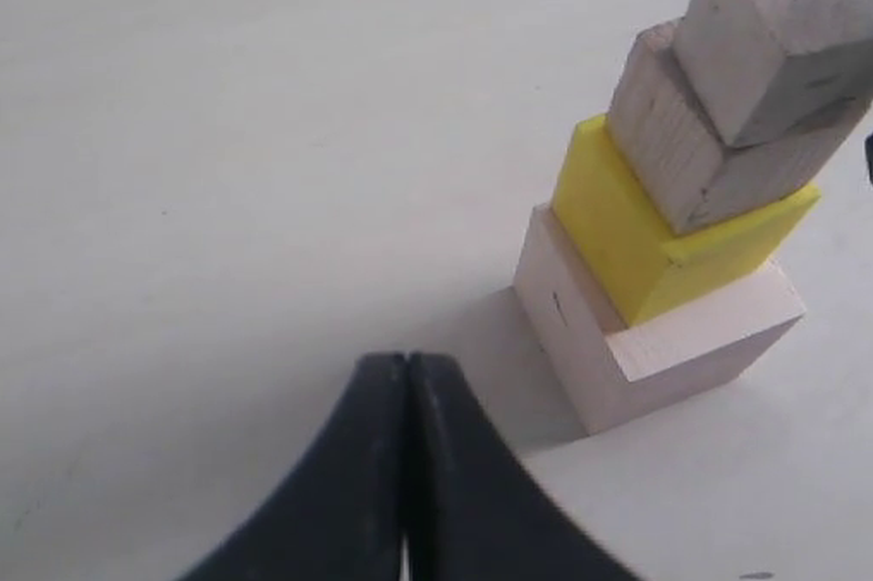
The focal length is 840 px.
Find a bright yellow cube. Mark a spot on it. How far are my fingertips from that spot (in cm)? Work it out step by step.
Where the fingertips would meet: pixel (417, 417), depth ≈ 12.0 cm
Bright yellow cube: pixel (652, 272), depth ≈ 28.7 cm
Forward = object depth − fingertip depth = 28.7 − 12.0 = 16.7 cm
Right of the fingertips ≈ 8.2 cm
Down from the fingertips ≈ -0.5 cm
Distance = √(forward² + right² + down²) = √(16.7² + 8.2² + (-0.5)²) = 18.6 cm
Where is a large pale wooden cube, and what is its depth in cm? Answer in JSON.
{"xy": [621, 372], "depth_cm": 31.9}
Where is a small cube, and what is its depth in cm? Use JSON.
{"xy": [796, 28], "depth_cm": 20.7}
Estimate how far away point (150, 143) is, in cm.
46.3
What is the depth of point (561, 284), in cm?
35.2
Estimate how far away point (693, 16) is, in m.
0.24
